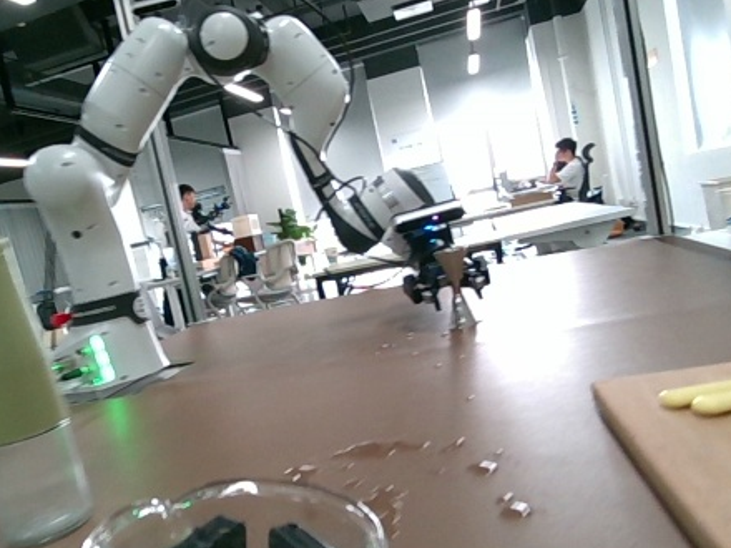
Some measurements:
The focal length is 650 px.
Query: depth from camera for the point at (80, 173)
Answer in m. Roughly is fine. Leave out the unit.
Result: 0.95
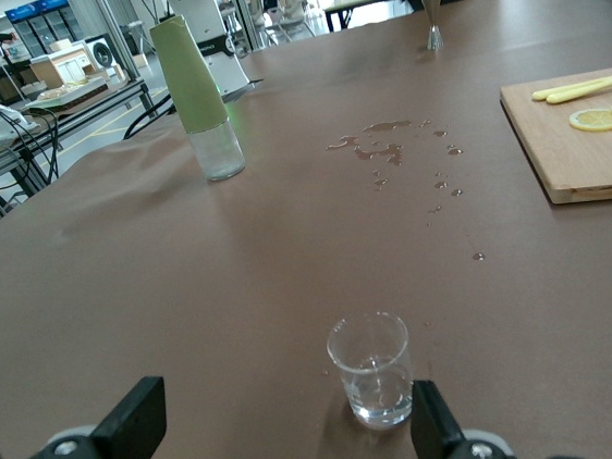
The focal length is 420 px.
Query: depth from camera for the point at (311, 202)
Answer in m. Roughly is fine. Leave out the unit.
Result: 0.54
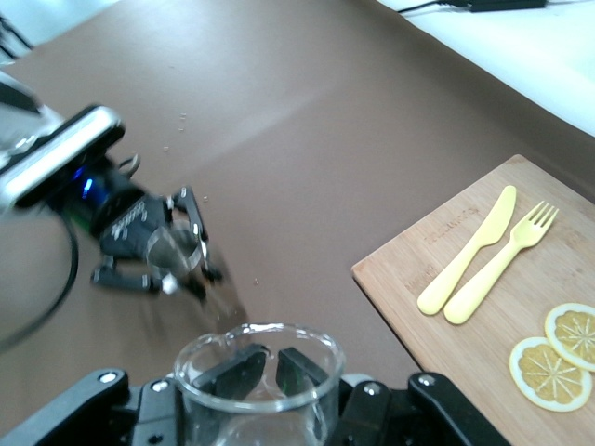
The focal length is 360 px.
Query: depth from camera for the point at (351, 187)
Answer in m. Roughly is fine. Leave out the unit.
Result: 0.47
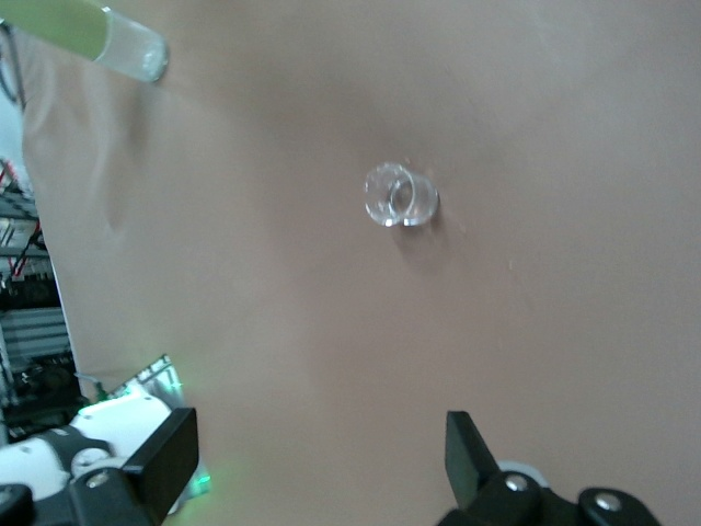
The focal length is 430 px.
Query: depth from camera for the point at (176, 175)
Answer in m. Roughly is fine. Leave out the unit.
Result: 0.60
